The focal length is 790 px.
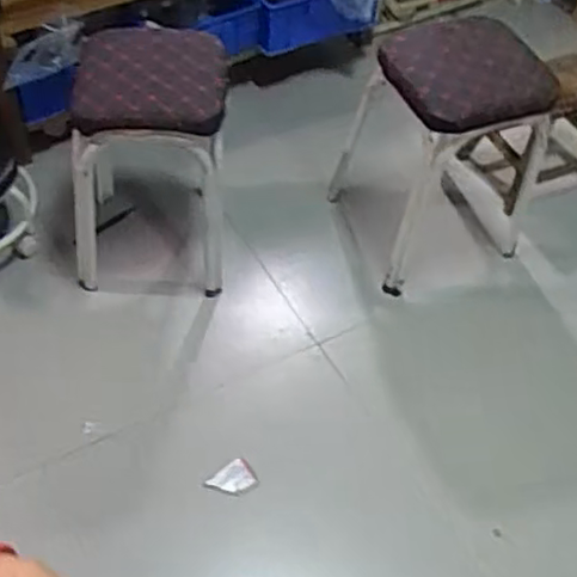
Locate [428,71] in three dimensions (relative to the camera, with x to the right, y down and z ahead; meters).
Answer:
(0.254, -0.400, 1.468)

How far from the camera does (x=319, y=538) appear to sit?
1385mm

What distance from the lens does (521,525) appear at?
1.431m

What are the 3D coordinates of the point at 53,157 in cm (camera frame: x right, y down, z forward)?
(-60.9, -34.1, 197.7)

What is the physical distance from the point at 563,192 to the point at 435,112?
53.0cm

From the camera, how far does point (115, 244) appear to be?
1695 mm

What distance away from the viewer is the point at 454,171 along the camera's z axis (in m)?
1.899

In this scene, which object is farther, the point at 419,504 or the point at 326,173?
the point at 326,173

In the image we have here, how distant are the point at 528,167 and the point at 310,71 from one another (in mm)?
595

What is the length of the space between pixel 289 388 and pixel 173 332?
9.78 inches

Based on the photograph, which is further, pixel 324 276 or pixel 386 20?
pixel 386 20

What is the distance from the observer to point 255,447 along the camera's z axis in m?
1.442

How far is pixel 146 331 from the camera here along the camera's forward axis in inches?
61.03

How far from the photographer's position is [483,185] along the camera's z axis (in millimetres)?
1865

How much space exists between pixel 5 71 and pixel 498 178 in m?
1.130

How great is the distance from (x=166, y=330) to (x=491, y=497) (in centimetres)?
65.6

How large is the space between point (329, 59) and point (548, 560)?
49.33 inches

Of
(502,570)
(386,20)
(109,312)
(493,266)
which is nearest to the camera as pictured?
(502,570)

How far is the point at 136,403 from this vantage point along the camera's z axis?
144.2 cm

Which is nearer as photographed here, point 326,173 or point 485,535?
point 485,535

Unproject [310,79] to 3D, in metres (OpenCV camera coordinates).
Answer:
(0.055, -0.542, 2.036)

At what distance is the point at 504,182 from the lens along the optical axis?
1.867 meters

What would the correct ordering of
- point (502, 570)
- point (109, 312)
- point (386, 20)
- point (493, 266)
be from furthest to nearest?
point (386, 20), point (493, 266), point (109, 312), point (502, 570)
